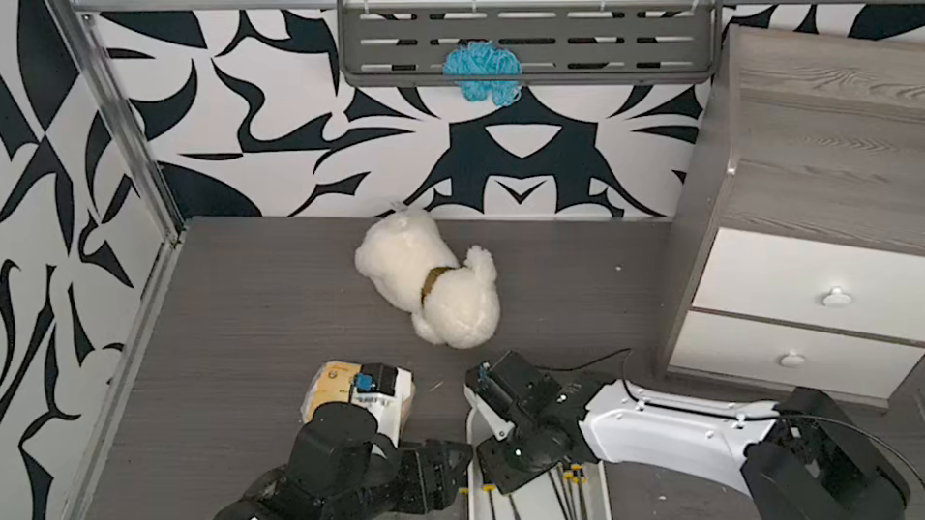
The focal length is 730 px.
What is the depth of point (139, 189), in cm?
116.2
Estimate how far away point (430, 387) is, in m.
1.025
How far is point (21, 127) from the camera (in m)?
0.889
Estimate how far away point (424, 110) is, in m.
1.105
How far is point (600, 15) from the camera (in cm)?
96.0
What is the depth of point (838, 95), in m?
0.918
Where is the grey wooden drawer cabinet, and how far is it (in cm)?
(845, 202), 81.1 cm
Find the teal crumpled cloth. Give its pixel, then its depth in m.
(489, 58), 0.920 m
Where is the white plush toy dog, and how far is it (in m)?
(454, 303), 1.017 m
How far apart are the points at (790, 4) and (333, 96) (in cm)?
64.7
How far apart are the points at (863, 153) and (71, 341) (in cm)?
104.4
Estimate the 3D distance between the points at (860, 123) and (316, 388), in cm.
77.2
